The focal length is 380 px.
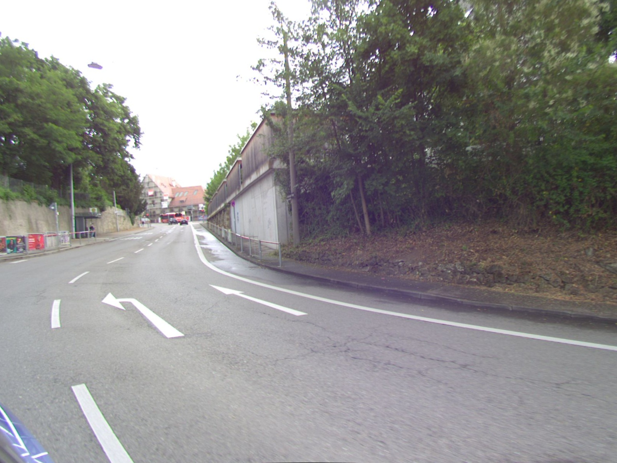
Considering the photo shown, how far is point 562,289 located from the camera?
850 centimetres

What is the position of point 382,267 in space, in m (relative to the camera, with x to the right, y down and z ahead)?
(2.30, 1.07, 11.87)

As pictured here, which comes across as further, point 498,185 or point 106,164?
point 106,164

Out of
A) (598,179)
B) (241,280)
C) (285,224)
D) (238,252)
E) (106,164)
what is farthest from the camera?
(106,164)

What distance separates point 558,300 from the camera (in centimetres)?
820

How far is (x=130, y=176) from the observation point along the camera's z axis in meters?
51.8

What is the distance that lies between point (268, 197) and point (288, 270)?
7494mm

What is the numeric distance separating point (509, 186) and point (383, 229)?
191 inches

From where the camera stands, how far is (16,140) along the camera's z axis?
31.8 m

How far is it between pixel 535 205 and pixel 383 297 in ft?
14.8

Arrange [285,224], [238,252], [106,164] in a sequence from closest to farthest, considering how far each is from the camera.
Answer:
1. [285,224]
2. [238,252]
3. [106,164]

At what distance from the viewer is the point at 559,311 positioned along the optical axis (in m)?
7.32

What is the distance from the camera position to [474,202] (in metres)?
11.7

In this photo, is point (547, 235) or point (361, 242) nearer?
point (547, 235)

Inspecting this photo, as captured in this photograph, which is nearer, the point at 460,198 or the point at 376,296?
the point at 376,296

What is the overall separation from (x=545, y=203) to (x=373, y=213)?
18.9 feet

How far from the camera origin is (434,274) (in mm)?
10448

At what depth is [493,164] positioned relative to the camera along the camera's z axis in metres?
10.7

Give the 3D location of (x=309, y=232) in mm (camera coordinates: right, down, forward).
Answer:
(55, 30, 17873)

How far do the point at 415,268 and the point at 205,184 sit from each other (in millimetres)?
60995

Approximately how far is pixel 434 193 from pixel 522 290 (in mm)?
4867

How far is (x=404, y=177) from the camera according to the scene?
526 inches

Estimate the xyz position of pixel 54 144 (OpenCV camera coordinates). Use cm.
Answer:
(-2113, -702, 3224)
